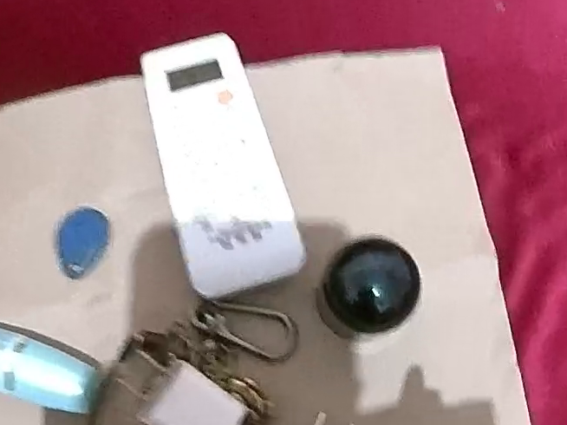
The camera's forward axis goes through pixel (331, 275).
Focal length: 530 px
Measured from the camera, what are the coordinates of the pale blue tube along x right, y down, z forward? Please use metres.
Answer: [-0.122, 0.027, 0.180]
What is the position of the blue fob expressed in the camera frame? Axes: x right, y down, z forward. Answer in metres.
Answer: [-0.106, -0.022, 0.218]
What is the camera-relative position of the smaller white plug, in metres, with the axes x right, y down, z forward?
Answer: [-0.045, 0.042, 0.181]
